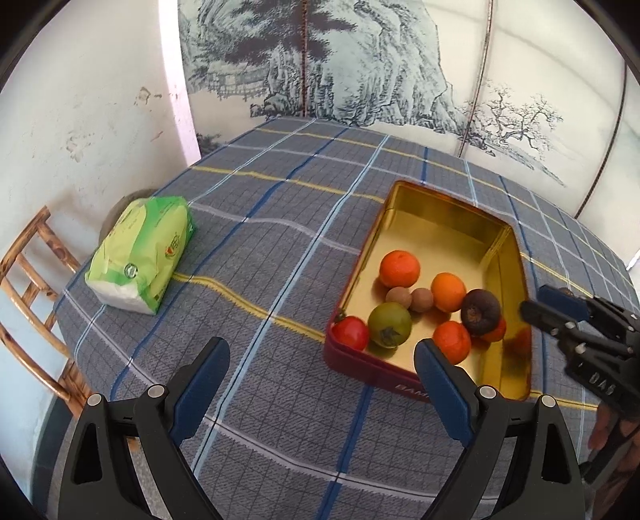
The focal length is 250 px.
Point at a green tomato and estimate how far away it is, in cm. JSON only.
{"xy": [390, 324], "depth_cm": 18.0}
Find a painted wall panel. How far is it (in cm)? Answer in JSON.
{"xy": [360, 60], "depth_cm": 47.9}
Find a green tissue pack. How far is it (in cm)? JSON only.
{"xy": [140, 256], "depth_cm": 19.4}
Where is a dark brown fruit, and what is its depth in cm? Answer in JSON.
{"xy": [480, 312], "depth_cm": 17.4}
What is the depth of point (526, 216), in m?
0.36
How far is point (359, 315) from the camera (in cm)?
21.9
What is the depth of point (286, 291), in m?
0.24
